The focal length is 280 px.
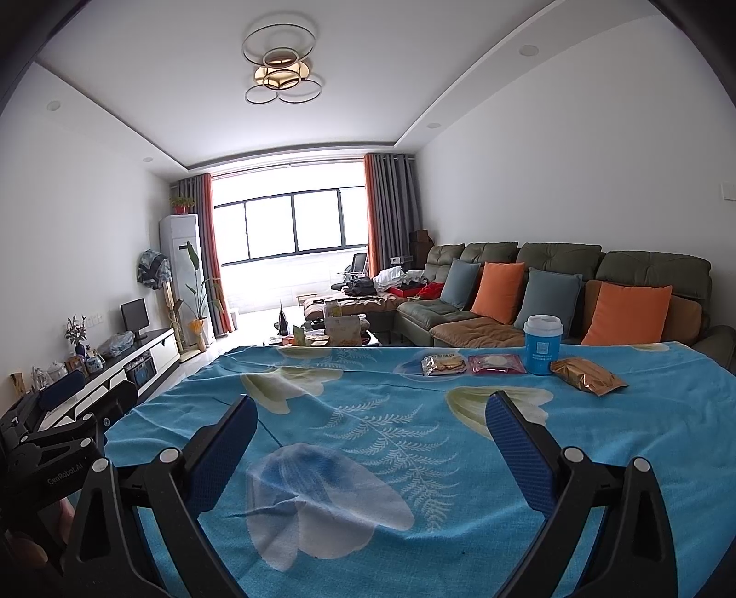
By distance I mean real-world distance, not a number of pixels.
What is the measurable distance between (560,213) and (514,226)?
1.681ft

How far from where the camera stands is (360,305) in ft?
8.013

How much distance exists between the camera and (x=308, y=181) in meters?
4.182

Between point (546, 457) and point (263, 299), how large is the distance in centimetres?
482.0

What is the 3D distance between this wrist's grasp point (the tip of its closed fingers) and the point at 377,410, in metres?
0.192

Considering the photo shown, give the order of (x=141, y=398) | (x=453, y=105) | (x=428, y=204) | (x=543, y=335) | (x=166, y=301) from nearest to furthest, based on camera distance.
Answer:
(x=543, y=335) < (x=141, y=398) < (x=453, y=105) < (x=166, y=301) < (x=428, y=204)

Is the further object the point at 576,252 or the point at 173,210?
the point at 173,210

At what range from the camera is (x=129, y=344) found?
1776 mm

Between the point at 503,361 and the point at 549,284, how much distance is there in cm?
123.0

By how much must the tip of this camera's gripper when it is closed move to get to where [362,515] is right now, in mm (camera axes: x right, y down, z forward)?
(-7, 104, 38)

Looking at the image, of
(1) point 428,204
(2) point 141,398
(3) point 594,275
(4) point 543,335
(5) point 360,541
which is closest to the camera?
(5) point 360,541

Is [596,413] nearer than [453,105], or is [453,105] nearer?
[596,413]

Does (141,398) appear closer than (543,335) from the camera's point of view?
No

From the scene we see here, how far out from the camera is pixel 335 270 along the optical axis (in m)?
4.723

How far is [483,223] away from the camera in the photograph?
2439 millimetres

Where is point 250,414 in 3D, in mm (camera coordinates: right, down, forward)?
(-48, 38, 101)

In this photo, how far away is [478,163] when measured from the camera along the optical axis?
2.307m

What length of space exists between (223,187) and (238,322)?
7.188 feet

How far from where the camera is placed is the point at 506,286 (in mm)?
1671

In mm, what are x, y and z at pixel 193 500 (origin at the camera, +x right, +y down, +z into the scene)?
(-49, 50, 54)

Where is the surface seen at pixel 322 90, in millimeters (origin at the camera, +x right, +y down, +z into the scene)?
(-421, -1974, 1832)

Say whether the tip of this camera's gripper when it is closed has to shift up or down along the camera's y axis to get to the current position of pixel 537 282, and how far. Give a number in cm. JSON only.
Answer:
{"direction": "up", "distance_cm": 24.3}

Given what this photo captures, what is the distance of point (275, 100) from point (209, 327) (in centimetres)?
272.2

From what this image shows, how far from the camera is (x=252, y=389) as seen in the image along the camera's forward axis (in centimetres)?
36.5

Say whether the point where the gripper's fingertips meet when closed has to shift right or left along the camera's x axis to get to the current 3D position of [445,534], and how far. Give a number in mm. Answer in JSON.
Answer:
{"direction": "right", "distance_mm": 47}

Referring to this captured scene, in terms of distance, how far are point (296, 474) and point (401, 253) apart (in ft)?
12.378

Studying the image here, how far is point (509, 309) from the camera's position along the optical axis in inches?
65.09
